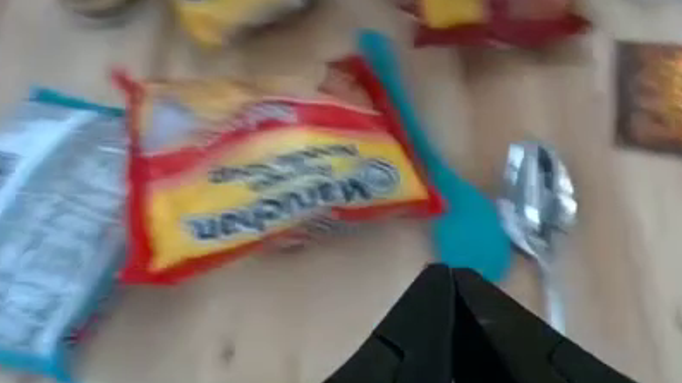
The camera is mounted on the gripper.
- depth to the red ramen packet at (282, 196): 255 mm.
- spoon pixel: (538, 196)
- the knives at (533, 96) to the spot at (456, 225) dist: No knives in this image.
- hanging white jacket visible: No.
